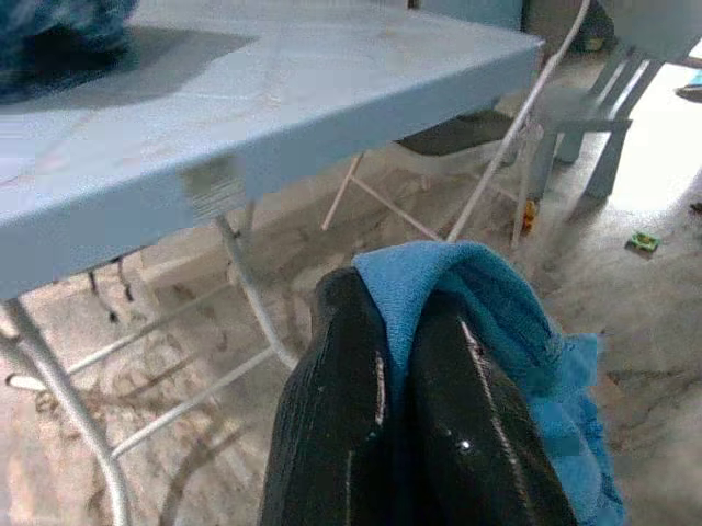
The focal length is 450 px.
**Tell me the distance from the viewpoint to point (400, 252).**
The camera is 8.5 centimeters from point (400, 252).

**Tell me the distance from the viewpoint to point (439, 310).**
The camera is 7.4 centimeters from point (439, 310).

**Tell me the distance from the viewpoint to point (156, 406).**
The camera is 97.6 centimeters from point (156, 406).

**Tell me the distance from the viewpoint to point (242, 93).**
The camera is 32.2 centimeters from point (242, 93).

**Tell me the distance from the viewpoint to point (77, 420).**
The camera is 70.7 centimeters from point (77, 420).

